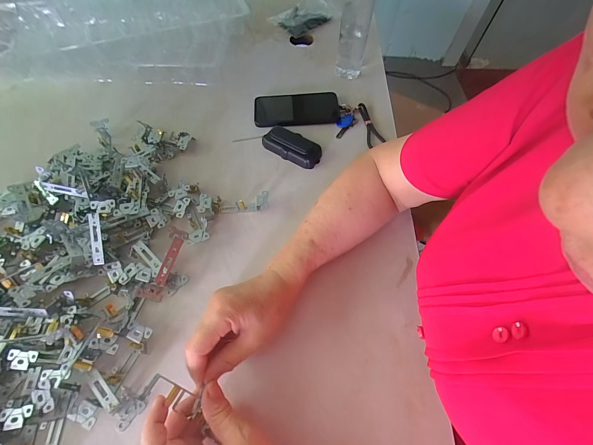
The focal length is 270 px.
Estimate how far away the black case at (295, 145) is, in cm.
47.8
